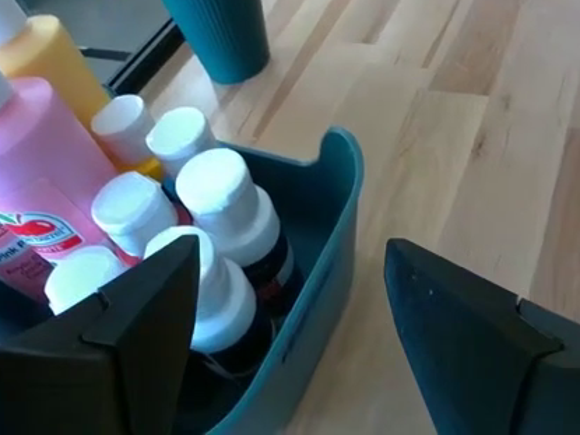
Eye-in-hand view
### How should the gripper move sideways to get away from the pink bottle seen at <16, 153>: to the left or to the right?
A. left
B. right
B

### Does the tall yellow bottle seen at <31, 49> fall outside a 20 cm radius around the gripper's fingertips?
A. No
B. Yes
A

### Would driving the gripper straight ahead bring it within 5 cm of the teal bin seen at <313, 189>?
A. No
B. Yes
B

### Against the tall yellow bottle seen at <31, 49>, is the pink bottle seen at <16, 153> down or up in the picture?
A. down
B. up
A

### Thinking about the pink bottle seen at <16, 153>, would the teal bin seen at <313, 189> need to go farther away from the camera or closer to the camera to end up in the same spot?
A. farther
B. closer
B

